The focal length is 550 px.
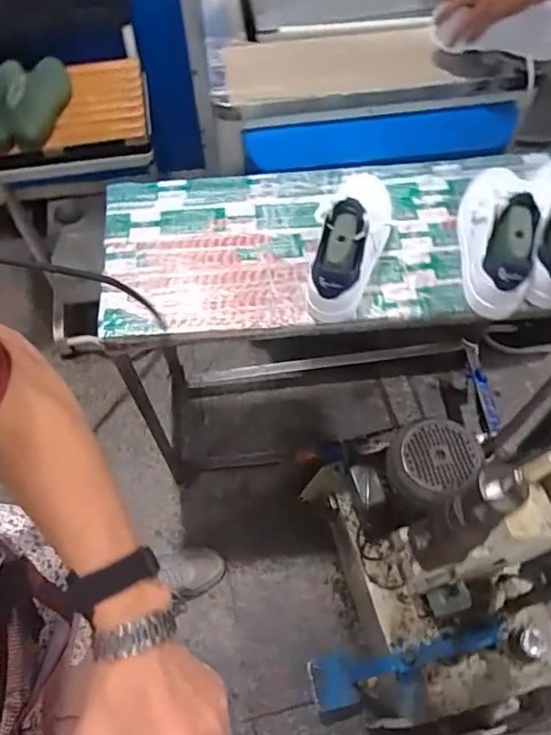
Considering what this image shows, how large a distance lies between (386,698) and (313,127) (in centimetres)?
118.0

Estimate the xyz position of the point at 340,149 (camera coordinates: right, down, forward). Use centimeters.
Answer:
(12.7, -42.5, 110.0)

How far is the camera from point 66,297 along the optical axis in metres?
1.600

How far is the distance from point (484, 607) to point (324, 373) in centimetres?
72.3

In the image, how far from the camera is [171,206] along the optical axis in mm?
944

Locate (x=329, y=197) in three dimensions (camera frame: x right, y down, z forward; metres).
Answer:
(0.091, -0.288, 0.951)

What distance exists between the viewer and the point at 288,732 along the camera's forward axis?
3.741 feet

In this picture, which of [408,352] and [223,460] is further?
[408,352]

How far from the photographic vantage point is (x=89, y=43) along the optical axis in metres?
1.249

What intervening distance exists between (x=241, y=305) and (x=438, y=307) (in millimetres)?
298

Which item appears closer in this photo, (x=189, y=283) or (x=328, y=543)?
(x=189, y=283)

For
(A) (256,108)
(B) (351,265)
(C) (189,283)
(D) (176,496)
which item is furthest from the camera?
(D) (176,496)

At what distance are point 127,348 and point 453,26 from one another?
746 millimetres

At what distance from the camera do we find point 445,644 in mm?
985

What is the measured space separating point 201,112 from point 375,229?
3.042 ft

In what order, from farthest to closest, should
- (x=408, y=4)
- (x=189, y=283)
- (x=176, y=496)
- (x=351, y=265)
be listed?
1. (x=176, y=496)
2. (x=408, y=4)
3. (x=189, y=283)
4. (x=351, y=265)

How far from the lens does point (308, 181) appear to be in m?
0.969

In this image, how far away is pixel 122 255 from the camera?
884 millimetres

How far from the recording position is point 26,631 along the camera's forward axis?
443 millimetres

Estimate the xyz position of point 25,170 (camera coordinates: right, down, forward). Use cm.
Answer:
(-51.3, -40.2, 113.0)

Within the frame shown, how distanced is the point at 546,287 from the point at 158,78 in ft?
3.918

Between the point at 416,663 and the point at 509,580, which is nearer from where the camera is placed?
the point at 416,663

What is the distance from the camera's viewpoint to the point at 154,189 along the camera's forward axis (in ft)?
3.124
